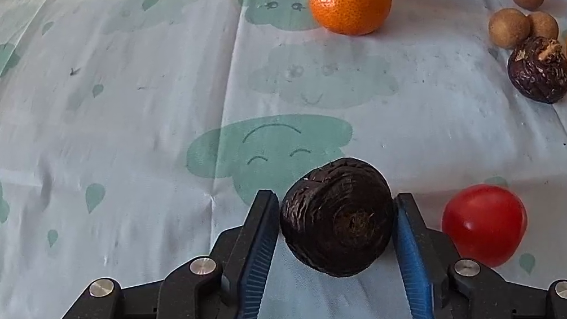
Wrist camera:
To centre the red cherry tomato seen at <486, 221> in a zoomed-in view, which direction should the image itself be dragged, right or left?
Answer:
left
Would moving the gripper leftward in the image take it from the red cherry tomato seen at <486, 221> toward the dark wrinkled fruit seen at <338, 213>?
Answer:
yes
